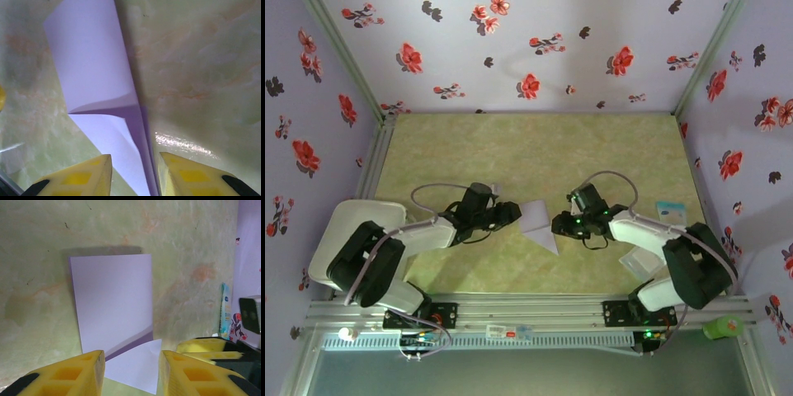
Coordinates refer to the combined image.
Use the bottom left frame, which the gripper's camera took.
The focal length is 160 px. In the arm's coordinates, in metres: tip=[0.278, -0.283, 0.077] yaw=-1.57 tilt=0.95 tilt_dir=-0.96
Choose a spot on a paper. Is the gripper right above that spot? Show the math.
Paper: at (114, 302)
Going straight down, the gripper lands at: (77, 330)
Gap right in the picture ≈ 0.042 m
Gap up in the picture ≈ 0.024 m
Picture right, in the arm's axes = (cos(yaw), sin(yaw)) = (cos(-1.57), sin(-1.57)) = (0.001, -1.000)
Picture up, in the arm's axes = (-sin(yaw), cos(yaw)) = (1.000, 0.001)
Move = gap right × picture right + gap up × picture up = 0.042 × (0.001, -1.000) + 0.024 × (1.000, 0.001) = (0.024, -0.042) m
Goal = tip + move = (0.278, -0.283) + (0.024, -0.042) = (0.302, -0.325) m
Length of the move = √(0.024² + (-0.042)²) = 0.048 m
Lined up (within 0.02 m)? 0.048 ≥ 0.02, so no
